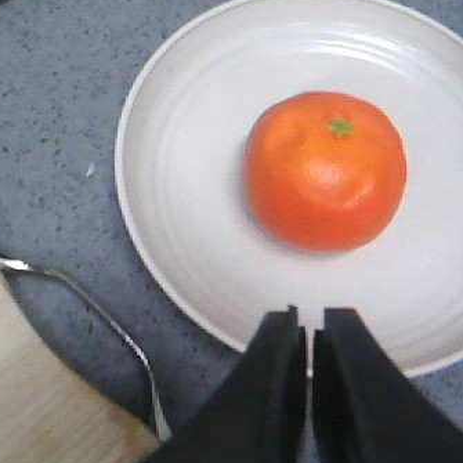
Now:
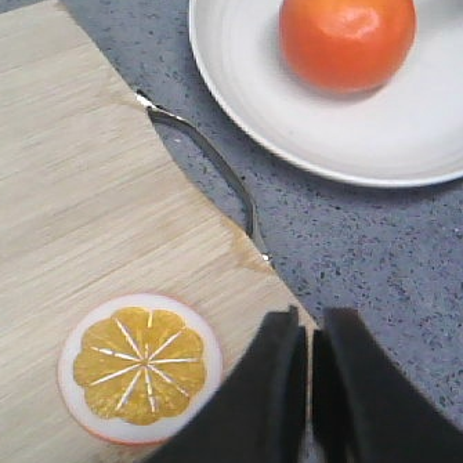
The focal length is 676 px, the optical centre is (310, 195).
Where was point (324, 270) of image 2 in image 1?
hidden
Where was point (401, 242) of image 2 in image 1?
hidden
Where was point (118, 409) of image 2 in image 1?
out of view
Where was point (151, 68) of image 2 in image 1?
[11, 199]
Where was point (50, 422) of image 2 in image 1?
out of view
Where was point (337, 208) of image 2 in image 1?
hidden
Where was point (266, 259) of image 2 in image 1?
hidden
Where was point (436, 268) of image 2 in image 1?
hidden
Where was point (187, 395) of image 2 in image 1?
out of view
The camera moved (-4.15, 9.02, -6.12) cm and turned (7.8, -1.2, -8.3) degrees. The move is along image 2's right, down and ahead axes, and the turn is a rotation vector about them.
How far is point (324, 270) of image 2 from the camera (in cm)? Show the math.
In image 1: hidden, so can't triangulate
Depth by eye: about 31.6 cm
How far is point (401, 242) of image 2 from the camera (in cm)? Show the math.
In image 1: hidden, so can't triangulate
Depth by eye: about 33.5 cm
